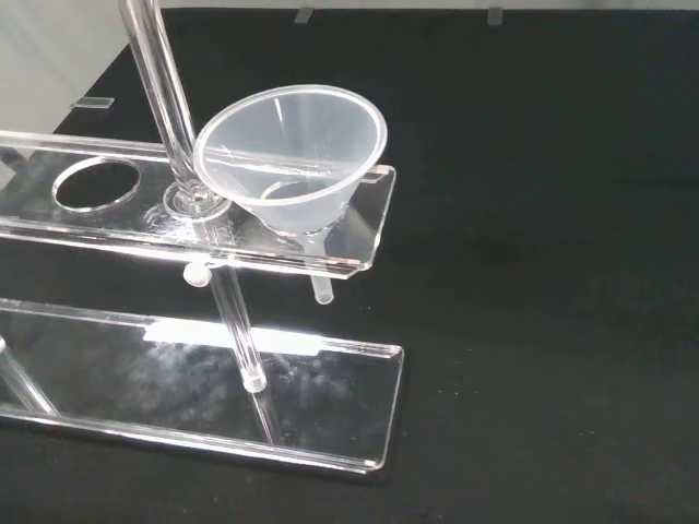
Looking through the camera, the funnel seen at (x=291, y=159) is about 34.2 cm away.
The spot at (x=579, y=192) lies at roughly 59.7 cm from the camera.
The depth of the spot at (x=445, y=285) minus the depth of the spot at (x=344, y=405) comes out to 7.3 cm.
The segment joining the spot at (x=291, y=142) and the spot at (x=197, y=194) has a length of 5.5 cm.
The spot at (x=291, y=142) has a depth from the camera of 34.0 cm.
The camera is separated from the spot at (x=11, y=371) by 49.9 cm.
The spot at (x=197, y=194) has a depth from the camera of 34.1 cm.
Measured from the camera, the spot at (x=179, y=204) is 34.0 cm away.
